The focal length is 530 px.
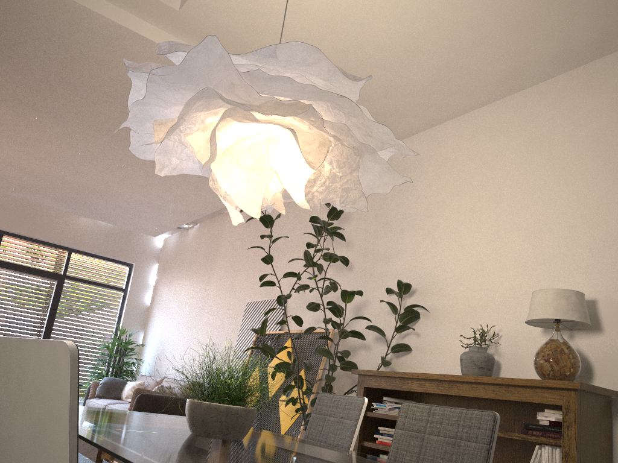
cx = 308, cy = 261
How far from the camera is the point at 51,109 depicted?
556 centimetres

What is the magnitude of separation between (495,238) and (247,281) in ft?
12.8

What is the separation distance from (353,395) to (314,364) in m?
0.56

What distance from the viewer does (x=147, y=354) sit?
9580mm

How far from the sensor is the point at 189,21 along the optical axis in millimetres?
4107

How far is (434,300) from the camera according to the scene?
4558 millimetres

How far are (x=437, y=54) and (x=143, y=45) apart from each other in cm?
232

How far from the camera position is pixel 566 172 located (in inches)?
153

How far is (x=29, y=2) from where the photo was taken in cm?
395

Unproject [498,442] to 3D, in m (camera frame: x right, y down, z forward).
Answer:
(1.32, 1.27, 3.72)

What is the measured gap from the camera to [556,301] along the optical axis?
3.32 metres

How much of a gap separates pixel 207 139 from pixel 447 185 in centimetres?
340

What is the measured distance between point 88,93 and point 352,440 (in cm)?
438

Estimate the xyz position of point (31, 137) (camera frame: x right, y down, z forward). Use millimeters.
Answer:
(-3293, -1460, 6332)

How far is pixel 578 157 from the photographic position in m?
3.83

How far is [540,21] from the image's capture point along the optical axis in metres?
3.62

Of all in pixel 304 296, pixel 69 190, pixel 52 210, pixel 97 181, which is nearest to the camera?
pixel 304 296

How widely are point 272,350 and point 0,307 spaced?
230 inches

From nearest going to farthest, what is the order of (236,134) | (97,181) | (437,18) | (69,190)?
(236,134)
(437,18)
(97,181)
(69,190)

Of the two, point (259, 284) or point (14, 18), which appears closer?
point (14, 18)

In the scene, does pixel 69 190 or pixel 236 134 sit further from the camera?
pixel 69 190

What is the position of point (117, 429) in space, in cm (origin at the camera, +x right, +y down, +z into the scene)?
(-56, 50, 157)

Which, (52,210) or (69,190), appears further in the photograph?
(52,210)
